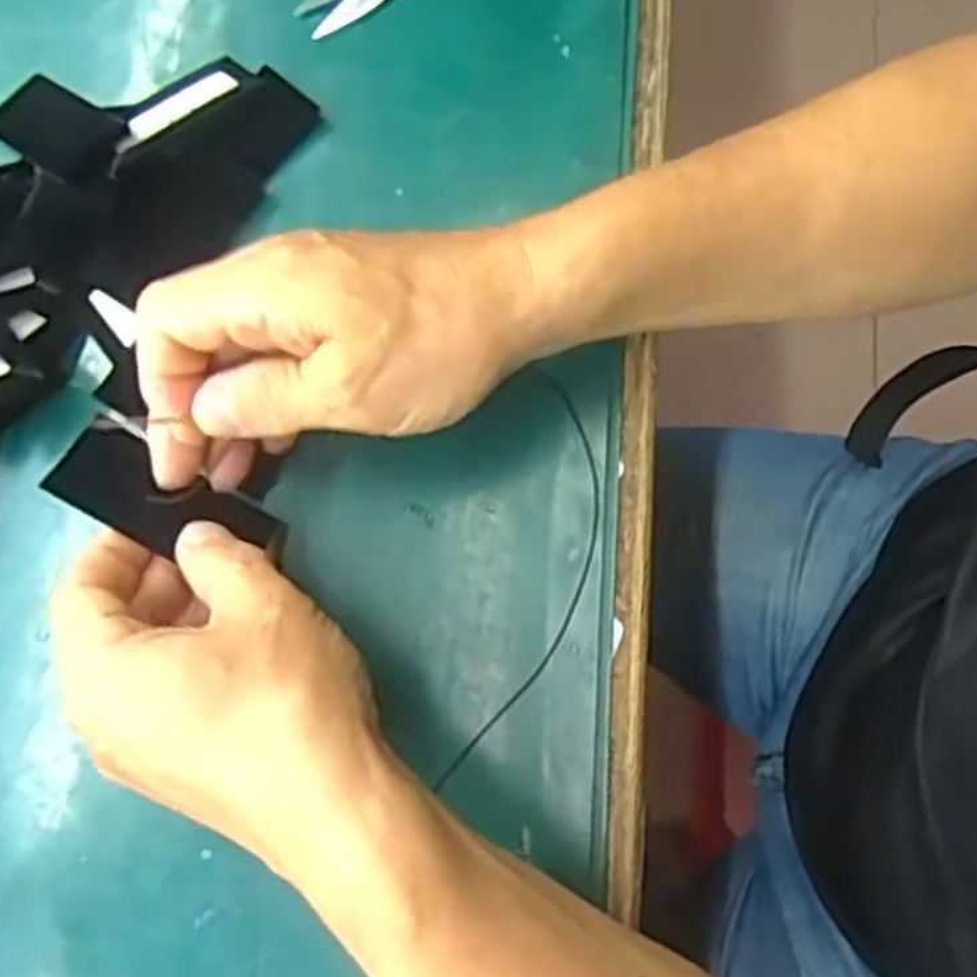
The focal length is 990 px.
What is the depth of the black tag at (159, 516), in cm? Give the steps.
Edge pixels: (72, 443), (275, 559)
Actual size ≈ 8.2 cm
Size in the image = √((275 − 72)² + (559 − 443)²) = 234 px
Distance from the camera = focal length × actual size / size in the image = 990 × 8.2 / 234 = 34.7 cm
